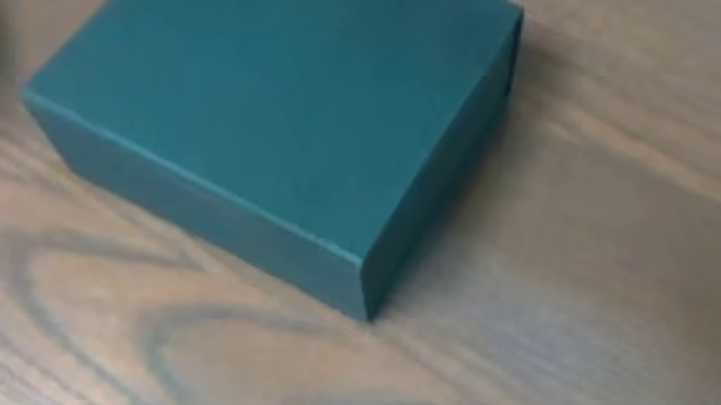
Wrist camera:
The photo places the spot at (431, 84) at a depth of 432 mm.
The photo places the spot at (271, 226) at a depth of 407 mm.
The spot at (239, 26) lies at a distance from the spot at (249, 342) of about 171 mm.
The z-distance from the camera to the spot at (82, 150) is 470 mm.
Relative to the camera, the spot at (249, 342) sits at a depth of 461 mm.
